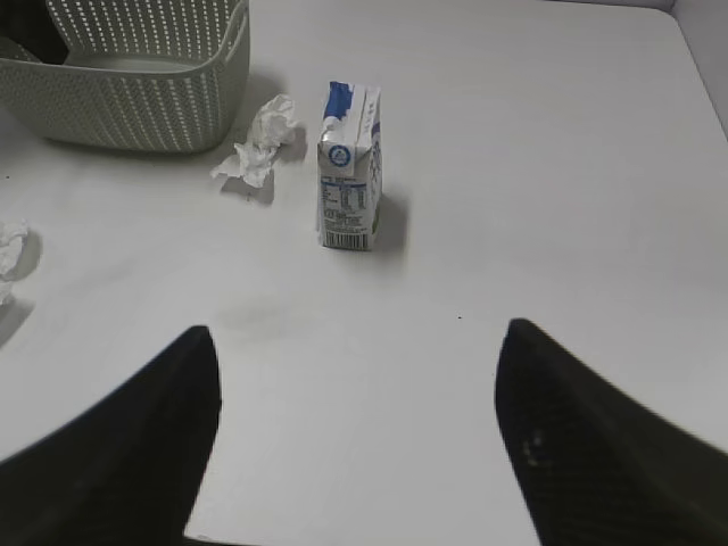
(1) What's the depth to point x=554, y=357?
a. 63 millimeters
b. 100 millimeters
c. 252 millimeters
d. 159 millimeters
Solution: b. 100 millimeters
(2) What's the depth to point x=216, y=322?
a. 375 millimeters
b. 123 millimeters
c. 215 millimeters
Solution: a. 375 millimeters
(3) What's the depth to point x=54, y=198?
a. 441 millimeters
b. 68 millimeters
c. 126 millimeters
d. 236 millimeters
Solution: a. 441 millimeters
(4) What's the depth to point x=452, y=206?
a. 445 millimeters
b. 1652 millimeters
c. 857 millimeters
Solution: a. 445 millimeters
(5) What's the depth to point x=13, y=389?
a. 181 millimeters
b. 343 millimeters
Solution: b. 343 millimeters
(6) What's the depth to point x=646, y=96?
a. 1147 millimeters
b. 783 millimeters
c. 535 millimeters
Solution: c. 535 millimeters
